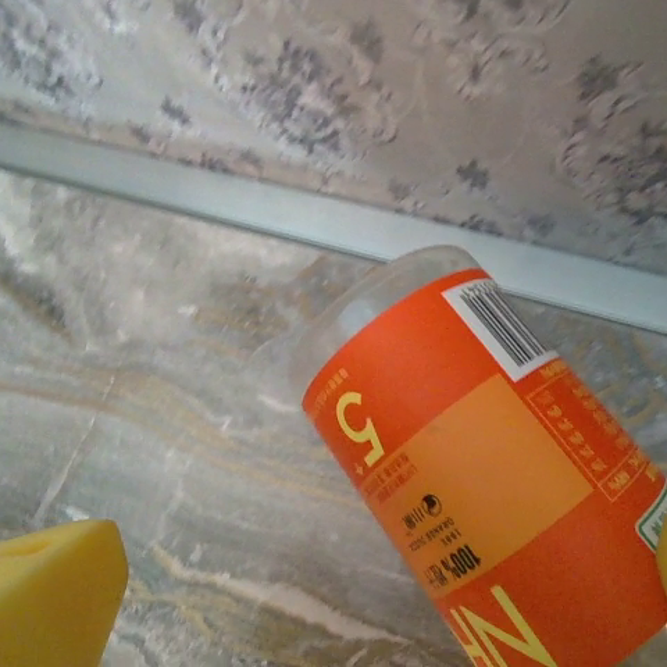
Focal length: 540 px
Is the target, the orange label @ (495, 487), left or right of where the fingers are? Right
